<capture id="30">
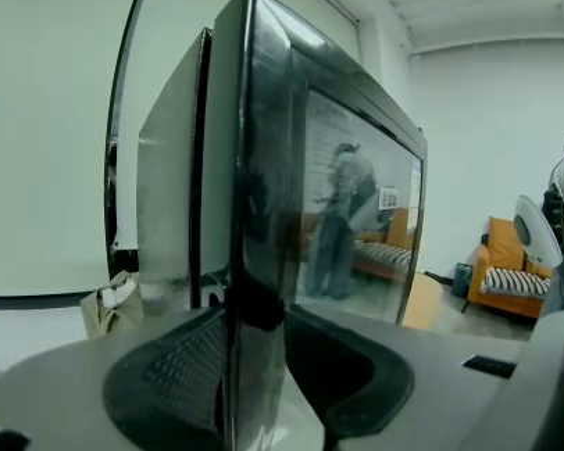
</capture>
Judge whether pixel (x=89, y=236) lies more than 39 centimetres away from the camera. yes
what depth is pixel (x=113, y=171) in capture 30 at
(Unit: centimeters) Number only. 62.4
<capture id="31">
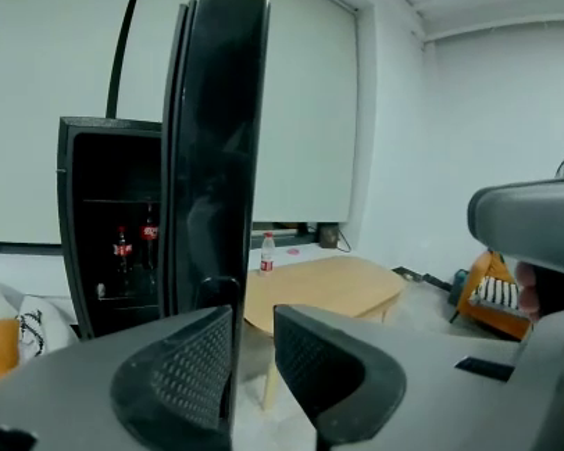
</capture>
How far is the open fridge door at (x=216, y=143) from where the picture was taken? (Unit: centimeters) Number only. 9.4
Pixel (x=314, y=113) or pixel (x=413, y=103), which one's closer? pixel (x=314, y=113)
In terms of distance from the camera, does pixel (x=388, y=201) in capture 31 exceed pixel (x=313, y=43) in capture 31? yes
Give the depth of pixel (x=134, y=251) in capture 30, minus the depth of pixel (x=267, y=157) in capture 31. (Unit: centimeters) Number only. -50.3
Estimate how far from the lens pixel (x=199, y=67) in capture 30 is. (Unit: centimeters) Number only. 9.8
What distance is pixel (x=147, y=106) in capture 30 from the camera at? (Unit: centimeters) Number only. 64.3
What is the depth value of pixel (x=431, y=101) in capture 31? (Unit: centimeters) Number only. 181.2
